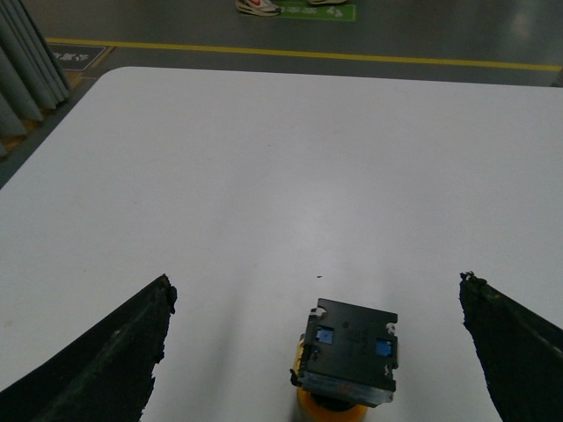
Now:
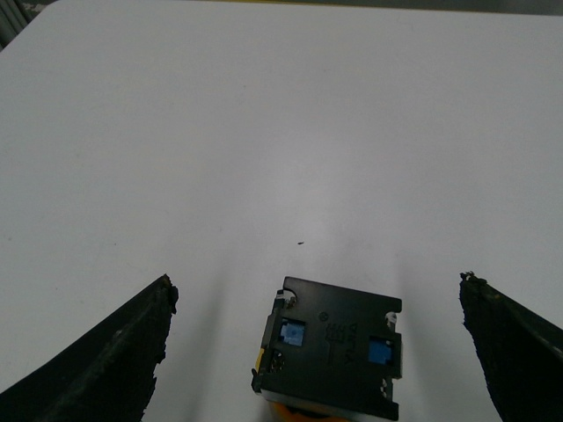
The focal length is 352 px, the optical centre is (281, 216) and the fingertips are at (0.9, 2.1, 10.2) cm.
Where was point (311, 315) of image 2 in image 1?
[337, 323]
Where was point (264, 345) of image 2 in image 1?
[305, 344]
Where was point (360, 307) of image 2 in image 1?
[369, 319]
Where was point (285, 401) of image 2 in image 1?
[319, 384]
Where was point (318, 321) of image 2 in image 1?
[342, 327]
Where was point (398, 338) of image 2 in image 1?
[396, 339]
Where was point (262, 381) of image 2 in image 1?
[306, 366]
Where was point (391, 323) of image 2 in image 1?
[391, 330]
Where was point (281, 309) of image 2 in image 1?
[316, 320]
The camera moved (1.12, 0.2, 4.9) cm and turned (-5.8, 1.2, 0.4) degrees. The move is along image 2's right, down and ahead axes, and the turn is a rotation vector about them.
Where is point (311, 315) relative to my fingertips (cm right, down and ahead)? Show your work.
Same point in image 1: (337, 323)
Lens distortion: small
Without the rotation = (337, 323) rotated by (5.8, -1.2, -0.4) degrees = (329, 284)
Parallax in y = 284 - 315 = -31 px
Pixels from centre = 284 - 216 = 68 px
Depth = (focal length · move down - pixels from centre · move ahead) / parallax = (352 · 0.2 - 68 · 4.9) / (-31) = (70.4 - 333.2) / (-31) = -262.8 / (-31) = 8.5 cm
Right of the camera = (x - centre x) · depth / focal length = (311 - 281) · 8.5 / 352 = 0.7 cm
Down from the camera = (y - centre y) · depth / focal length = (315 - 216) · 8.5 / 352 = 2.4 cm
Offset = (right, down, depth) - fingertips = (0.7, 2.4, 8.5) - (0.9, 2.1, 10.2) = (-0.2, 0.3, -1.7) cm
If I closed now, would that point be between the fingertips? yes
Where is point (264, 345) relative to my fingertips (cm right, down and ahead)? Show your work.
Same point in image 1: (305, 344)
Lens distortion: small
Without the rotation = (305, 344) rotated by (5.8, -1.2, -0.4) degrees = (298, 305)
Parallax in y = 305 - 345 = -40 px
Pixels from centre = 305 - 216 = 89 px
Depth = (focal length · move down - pixels from centre · move ahead) / parallax = (352 · 0.2 - 89 · 4.9) / (-40) = (70.4 - 436.1) / (-40) = -365.7 / (-40) = 9.1 cm
Right of the camera = (x - centre x) · depth / focal length = (264 - 281) · 9.1 / 352 = -0.4 cm
Down from the camera = (y - centre y) · depth / focal length = (345 - 216) · 9.1 / 352 = 3.3 cm
Offset = (right, down, depth) - fingertips = (-0.4, 3.3, 9.1) - (0.9, 2.1, 10.2) = (-1.3, 1.2, -1.1) cm
If I closed now, would that point be between the fingertips? yes
